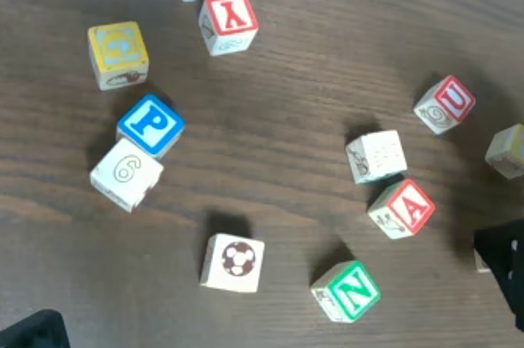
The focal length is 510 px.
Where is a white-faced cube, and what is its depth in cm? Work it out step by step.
Location: (127, 170)
Edge pixels: (108, 196), (143, 152)
Apparent span = √((143 - 108)² + (196 - 152)²) = 56 px
Real span ≈ 3.2 cm
Distance from the camera = focal length × real span / apparent span = 510 × 3.2 / 56 = 29.1 cm
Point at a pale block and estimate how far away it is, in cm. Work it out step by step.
Location: (229, 21)
Edge pixels: (201, 28), (255, 18)
Apparent span = √((255 - 201)² + (28 - 18)²) = 55 px
Real span ≈ 3.8 cm
Distance from the camera = focal length × real span / apparent span = 510 × 3.8 / 55 = 35.2 cm
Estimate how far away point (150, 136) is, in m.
0.304
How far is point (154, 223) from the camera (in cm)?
32.1
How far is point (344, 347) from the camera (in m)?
0.345
